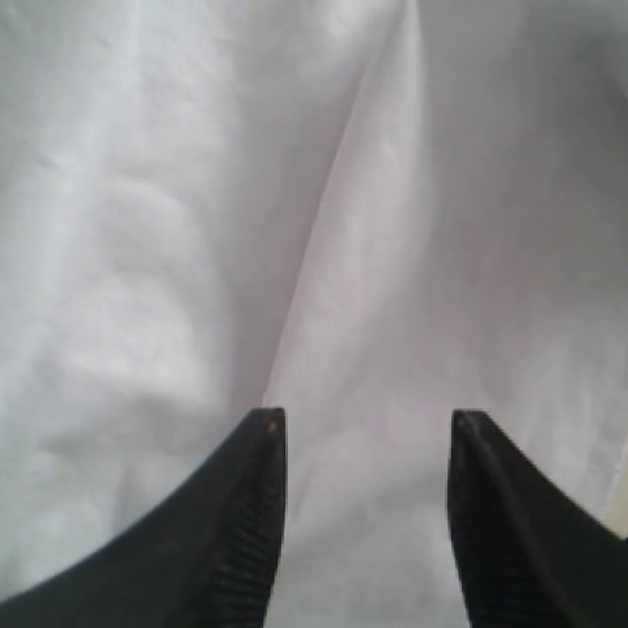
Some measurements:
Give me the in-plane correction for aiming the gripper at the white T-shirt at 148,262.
6.9 centimetres left and 0.9 centimetres up

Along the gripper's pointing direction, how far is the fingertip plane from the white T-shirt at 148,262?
8.6 centimetres

